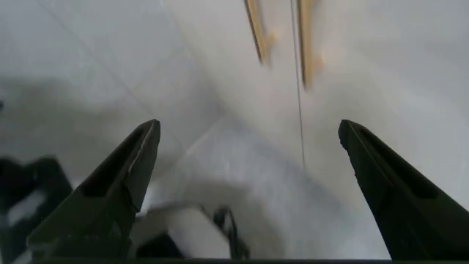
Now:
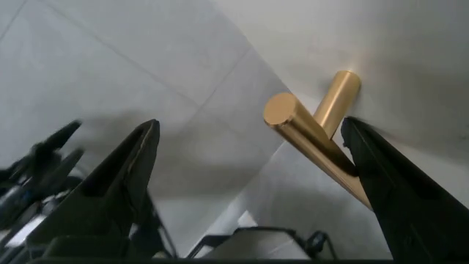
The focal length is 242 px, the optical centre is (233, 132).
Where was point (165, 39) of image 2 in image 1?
[107, 19]
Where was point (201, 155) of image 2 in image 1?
[121, 139]
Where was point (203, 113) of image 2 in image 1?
[131, 97]
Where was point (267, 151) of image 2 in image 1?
[185, 144]
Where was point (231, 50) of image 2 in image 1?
[167, 45]
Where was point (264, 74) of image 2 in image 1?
[192, 73]
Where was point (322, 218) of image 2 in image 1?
[225, 203]
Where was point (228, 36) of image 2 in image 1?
[166, 32]
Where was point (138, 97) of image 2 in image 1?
[66, 67]
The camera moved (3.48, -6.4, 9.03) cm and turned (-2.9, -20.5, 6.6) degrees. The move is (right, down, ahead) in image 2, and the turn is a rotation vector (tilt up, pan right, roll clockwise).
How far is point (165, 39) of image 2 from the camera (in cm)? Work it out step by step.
Same point in image 1: (107, 19)
Lens distortion: small
With the camera's turn undone = (107, 19) rotated by (2.9, 20.5, -6.6) degrees = (190, 27)
Shift in x = 190 - 165 = 25 px
Pixels from centre = 190 - 233 = -43 px
Depth = (focal length × move right - pixels from centre × move ahead) / shift = (242 × 3.48 - (-43) × 9.03) / 25 = (842.16 - (-388.29)) / 25 = 1230.45 / 25 = 49.2 cm
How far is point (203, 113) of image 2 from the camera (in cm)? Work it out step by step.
Same point in image 1: (131, 97)
Lens distortion: small
With the camera's turn undone = (131, 97) rotated by (2.9, 20.5, -6.6) degrees = (219, 94)
Shift in y = 94 - 113 = -19 px
Pixels from centre = 94 - 132 = -38 px
Depth = (focal length × move down - pixels from centre × move ahead) / shift = (242 × (-6.4) - (-38) × 9.03) / (-19) = (-1548.8 - (-343.14)) / (-19) = -1205.66 / (-19) = 63.5 cm
